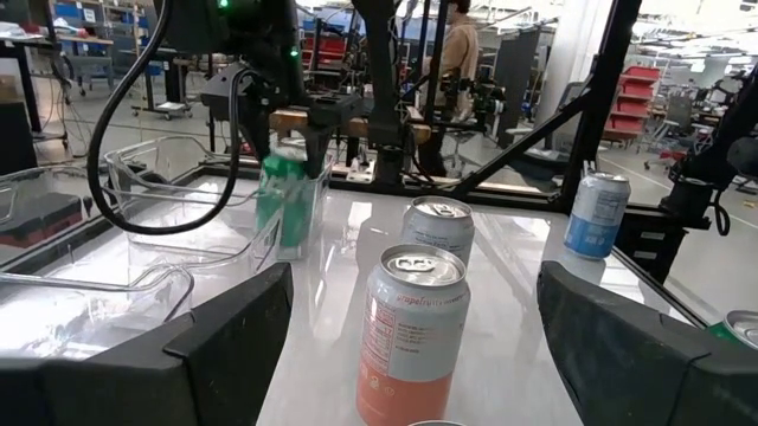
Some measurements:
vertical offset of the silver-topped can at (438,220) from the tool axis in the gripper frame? 0.058 m down
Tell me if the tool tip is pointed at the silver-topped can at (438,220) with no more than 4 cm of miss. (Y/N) N
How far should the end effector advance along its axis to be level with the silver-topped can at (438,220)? 0.204 m
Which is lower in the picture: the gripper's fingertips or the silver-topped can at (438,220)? the gripper's fingertips
